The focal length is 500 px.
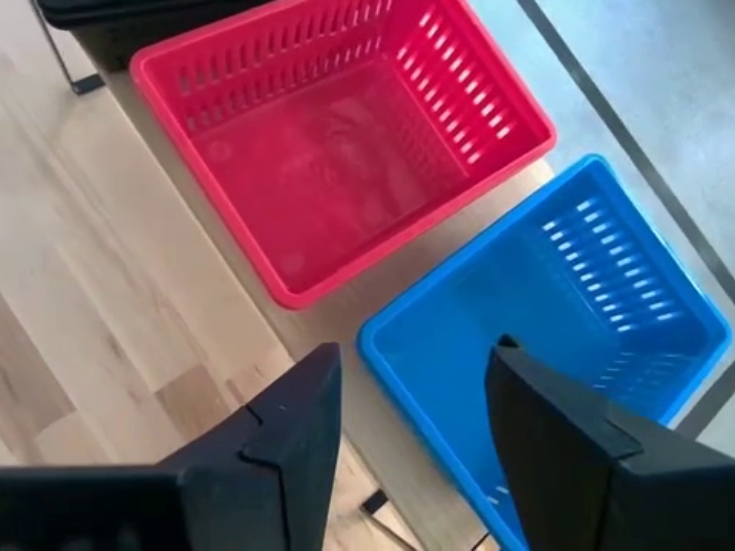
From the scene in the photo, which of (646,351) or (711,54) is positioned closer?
(646,351)

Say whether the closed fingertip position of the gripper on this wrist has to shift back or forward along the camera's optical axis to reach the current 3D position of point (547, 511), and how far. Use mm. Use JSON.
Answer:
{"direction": "back", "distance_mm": 32}

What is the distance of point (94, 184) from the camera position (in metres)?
0.372

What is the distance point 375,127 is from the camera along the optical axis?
273 millimetres

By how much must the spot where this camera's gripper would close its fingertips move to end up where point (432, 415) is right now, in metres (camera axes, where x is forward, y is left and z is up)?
(0.136, -0.021, -0.051)

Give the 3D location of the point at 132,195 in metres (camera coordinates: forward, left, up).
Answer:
(0.378, 0.179, 0.061)

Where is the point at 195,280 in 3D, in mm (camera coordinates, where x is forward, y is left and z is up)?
(377, 131, -4)

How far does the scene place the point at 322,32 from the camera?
239 millimetres

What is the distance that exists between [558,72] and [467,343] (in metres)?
1.811

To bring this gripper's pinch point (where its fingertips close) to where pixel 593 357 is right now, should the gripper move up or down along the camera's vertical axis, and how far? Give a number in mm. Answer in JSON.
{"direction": "down", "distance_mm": 27}

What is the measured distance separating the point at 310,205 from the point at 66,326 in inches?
8.43

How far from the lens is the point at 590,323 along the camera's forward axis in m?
0.282

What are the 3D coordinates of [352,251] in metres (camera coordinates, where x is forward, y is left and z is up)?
(0.252, 0.007, 0.012)

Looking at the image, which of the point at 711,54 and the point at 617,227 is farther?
the point at 711,54

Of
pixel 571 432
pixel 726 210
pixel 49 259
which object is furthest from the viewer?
pixel 726 210

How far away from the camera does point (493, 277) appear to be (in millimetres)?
270

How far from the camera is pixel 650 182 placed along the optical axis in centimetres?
178.0

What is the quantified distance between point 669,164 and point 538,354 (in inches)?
76.15

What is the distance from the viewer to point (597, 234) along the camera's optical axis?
257 millimetres

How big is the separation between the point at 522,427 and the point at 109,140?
39.7cm

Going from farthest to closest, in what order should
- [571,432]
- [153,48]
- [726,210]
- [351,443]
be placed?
1. [726,210]
2. [351,443]
3. [153,48]
4. [571,432]

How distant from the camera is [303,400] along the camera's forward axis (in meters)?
0.076

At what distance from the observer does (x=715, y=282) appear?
1759 millimetres

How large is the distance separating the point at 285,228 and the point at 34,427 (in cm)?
23.1

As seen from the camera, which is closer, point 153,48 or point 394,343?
point 153,48

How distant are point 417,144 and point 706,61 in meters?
2.409

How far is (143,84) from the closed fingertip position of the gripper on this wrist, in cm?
14.8
